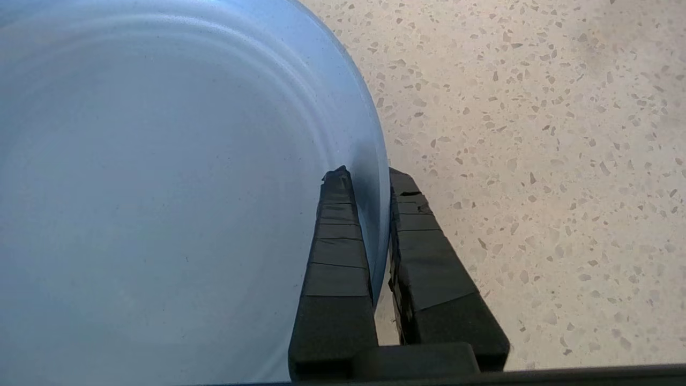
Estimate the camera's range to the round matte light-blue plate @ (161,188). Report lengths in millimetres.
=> 147
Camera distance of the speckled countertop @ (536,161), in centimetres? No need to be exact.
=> 13
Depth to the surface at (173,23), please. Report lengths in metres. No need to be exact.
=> 0.16
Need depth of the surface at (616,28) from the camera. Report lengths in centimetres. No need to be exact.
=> 15
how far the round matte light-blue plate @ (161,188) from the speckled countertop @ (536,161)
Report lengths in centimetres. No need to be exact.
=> 15
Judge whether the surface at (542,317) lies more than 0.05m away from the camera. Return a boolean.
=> true
